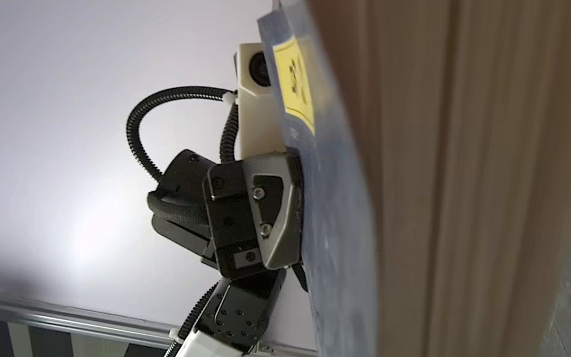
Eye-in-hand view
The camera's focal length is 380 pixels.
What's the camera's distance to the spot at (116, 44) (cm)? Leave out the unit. 71.0
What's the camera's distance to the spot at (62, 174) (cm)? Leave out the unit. 82.4
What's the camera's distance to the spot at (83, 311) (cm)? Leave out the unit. 92.6
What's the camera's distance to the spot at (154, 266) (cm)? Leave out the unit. 84.4
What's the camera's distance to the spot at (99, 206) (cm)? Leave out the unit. 82.7
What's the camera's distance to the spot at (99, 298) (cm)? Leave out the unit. 90.6
